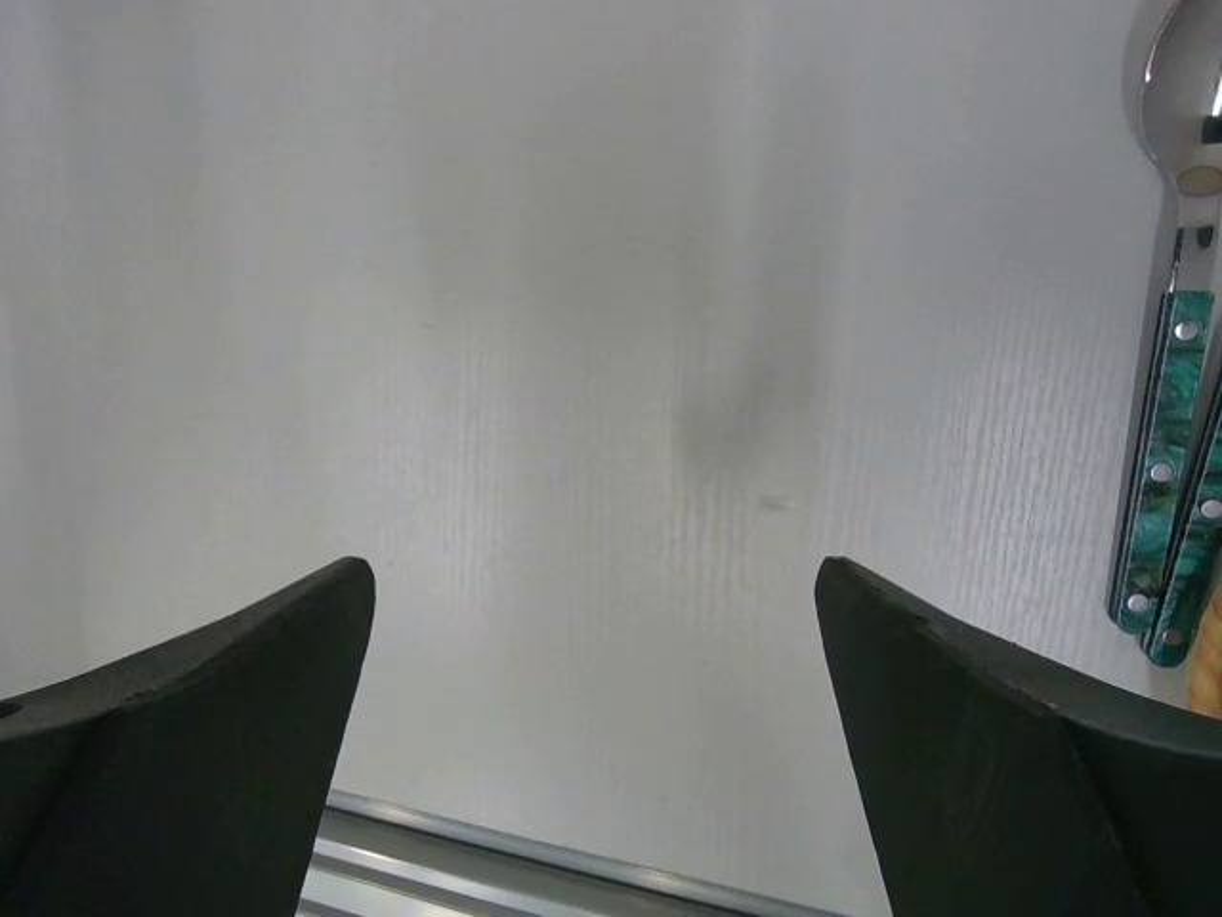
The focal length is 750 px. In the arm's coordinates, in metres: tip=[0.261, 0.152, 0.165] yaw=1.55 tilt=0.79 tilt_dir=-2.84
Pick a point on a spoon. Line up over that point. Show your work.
Spoon: pixel (1180, 86)
Where the gripper would land: (712, 468)
Gap right in the picture ≈ 0.141 m
Gap up in the picture ≈ 0.126 m
Picture right, in the arm's axes = (cos(yaw), sin(yaw)) = (cos(1.55), sin(1.55)) = (0.021, 1.000)
Picture up, in the arm's axes = (-sin(yaw), cos(yaw)) = (-1.000, 0.021)
Move = gap right × picture right + gap up × picture up = 0.141 × (0.021, 1.000) + 0.126 × (-1.000, 0.021) = (-0.123, 0.144) m
Goal = tip + move = (0.261, 0.152) + (-0.123, 0.144) = (0.138, 0.296) m
Length of the move = √((-0.123)² + 0.144²) = 0.189 m
Lined up before moving (within 0.02 m)? 0.189 ≥ 0.02, so no
